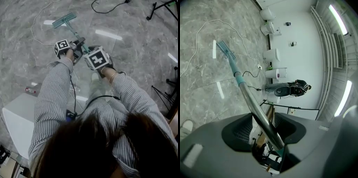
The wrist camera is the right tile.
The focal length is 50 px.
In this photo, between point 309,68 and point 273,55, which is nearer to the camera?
point 273,55

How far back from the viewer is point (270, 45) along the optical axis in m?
2.001

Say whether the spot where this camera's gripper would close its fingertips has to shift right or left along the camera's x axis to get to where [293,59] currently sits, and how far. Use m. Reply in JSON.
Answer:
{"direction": "right", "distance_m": 1.043}

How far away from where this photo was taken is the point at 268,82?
6.980 feet

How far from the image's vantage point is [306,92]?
2.205m

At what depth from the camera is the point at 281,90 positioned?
1.650 metres

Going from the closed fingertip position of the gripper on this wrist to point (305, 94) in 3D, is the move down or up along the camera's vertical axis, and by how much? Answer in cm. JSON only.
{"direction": "down", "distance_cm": 19.9}

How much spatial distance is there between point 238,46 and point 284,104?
9.510 ft

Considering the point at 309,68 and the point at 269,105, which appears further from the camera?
the point at 269,105

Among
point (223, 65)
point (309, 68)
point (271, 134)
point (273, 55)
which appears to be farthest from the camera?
point (309, 68)

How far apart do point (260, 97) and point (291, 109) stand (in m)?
0.922

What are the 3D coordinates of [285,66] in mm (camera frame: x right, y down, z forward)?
(718, -989, 2162)

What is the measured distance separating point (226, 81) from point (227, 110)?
406mm

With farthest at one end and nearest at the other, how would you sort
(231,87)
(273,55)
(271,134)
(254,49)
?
(273,55)
(254,49)
(231,87)
(271,134)

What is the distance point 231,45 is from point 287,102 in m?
2.918

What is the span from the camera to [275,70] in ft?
5.599

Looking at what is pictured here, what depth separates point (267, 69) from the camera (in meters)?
1.958

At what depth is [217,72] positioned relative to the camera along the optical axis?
1.365 feet

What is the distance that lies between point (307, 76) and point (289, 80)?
796mm

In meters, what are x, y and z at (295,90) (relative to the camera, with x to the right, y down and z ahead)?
(0.798, 0.037, 1.507)

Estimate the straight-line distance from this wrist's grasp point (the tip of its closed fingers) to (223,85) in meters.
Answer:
0.687

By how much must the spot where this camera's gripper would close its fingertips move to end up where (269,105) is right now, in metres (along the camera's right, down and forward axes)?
(0.056, 0.813, 2.513)

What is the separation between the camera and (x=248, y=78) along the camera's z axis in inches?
38.03

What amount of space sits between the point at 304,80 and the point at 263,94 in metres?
1.895

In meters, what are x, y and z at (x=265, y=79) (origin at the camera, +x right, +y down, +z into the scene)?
(-0.127, -0.352, 1.832)

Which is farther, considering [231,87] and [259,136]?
[259,136]

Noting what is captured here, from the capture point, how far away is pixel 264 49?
5.358ft
